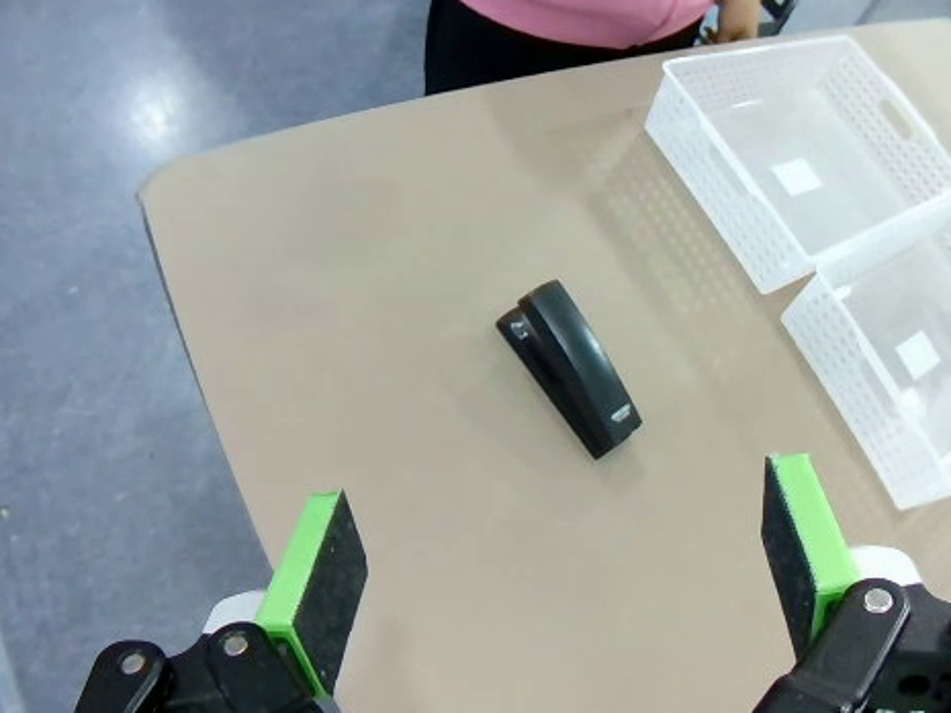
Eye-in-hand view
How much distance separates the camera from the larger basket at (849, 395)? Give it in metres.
About 0.539 m.
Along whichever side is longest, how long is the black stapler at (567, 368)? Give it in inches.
About 4.5 in.
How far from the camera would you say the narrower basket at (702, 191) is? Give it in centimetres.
About 61.9 cm.
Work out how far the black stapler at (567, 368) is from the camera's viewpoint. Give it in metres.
About 0.468 m.
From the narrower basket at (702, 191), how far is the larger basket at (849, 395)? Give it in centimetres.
About 21.2 cm.
